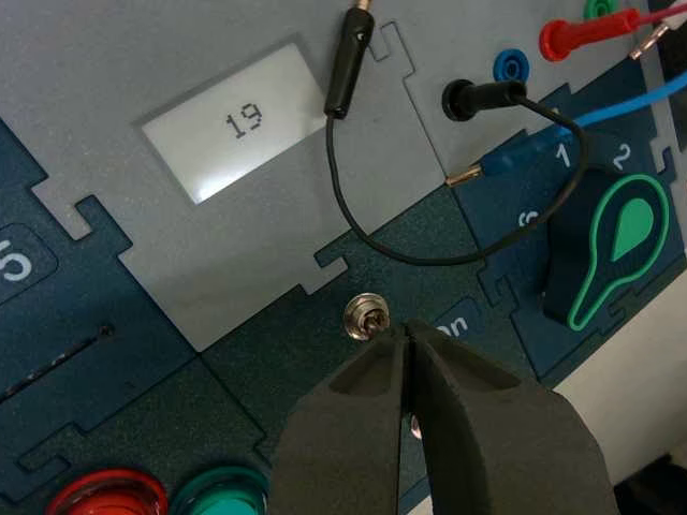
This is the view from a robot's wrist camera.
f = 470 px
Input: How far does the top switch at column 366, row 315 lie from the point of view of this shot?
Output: 16 cm.
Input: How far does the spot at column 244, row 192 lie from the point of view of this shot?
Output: 14 cm.
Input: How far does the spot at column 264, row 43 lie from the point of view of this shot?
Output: 13 cm.
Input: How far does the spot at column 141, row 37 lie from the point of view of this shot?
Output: 12 cm.
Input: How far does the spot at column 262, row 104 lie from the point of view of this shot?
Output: 14 cm.
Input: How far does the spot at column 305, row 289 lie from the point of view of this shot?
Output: 15 cm.
